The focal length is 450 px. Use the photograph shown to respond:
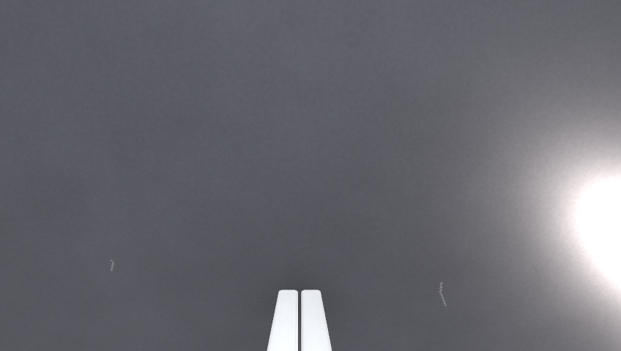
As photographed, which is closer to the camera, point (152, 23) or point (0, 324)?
point (152, 23)

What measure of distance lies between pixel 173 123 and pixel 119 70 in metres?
0.014

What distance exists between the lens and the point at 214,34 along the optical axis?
0.083 m

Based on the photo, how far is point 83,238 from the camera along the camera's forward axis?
0.345 ft

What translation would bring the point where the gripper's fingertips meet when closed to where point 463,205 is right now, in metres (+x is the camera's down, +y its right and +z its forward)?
(-0.027, 0.036, -0.011)

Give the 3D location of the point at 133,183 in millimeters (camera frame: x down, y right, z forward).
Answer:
(2, -39, 98)

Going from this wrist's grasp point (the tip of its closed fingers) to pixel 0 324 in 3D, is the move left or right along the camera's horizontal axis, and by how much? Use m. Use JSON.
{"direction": "left", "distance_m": 0.079}

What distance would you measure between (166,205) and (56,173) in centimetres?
2.4

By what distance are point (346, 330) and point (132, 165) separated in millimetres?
67

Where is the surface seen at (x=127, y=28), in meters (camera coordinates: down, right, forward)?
(-0.027, -0.034, 0.083)

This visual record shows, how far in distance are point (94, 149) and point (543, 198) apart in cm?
9.7

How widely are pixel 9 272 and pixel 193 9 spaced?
8.1 cm

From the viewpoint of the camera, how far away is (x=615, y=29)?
3.21 inches

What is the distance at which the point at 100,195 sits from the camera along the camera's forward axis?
3.93 inches

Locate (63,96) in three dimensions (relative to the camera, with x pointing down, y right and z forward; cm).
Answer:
(-1.6, -4.9, 8.9)

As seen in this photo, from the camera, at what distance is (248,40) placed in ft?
0.274

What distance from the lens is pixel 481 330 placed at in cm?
11.7

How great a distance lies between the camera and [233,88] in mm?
88

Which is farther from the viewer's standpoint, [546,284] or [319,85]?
[546,284]

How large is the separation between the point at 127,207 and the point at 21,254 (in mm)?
31

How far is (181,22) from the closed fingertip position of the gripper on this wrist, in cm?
7.1

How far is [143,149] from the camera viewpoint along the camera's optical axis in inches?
3.71

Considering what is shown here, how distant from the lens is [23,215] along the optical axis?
103 mm
